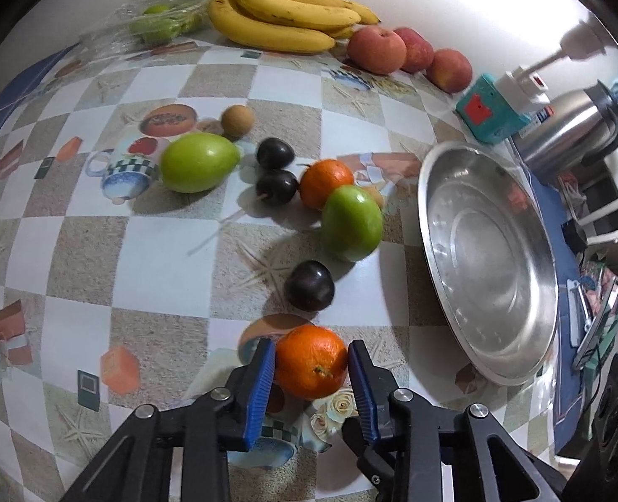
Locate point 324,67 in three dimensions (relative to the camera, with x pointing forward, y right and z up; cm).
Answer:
(24.2, 1.7, 21.2)

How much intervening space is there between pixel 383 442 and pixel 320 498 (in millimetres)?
118

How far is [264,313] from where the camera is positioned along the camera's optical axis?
147 mm

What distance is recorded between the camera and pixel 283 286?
6.13 inches

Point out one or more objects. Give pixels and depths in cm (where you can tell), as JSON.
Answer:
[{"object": "teal box", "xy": [489, 107], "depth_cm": 24.1}, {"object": "orange mandarin", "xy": [311, 361], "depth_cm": 11.4}, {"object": "empty steel bowl", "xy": [489, 258], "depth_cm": 21.3}, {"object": "steel kettle", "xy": [573, 124]}]

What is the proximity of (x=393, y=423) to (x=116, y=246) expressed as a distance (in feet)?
0.59

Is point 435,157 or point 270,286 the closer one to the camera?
point 270,286

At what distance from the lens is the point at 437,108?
10.94 inches

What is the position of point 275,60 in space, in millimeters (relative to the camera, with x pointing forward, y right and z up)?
(228, -36, 213)

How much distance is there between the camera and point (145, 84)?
7.15 inches

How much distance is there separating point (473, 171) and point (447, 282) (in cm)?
13.5

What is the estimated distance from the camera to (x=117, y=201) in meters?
0.14

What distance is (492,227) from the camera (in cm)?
23.0

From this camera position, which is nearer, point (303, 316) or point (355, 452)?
point (355, 452)

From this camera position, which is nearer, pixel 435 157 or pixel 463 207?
pixel 435 157

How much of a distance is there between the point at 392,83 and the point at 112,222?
336mm

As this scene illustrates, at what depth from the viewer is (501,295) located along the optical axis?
0.20 m

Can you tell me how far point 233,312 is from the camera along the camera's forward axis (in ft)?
0.47
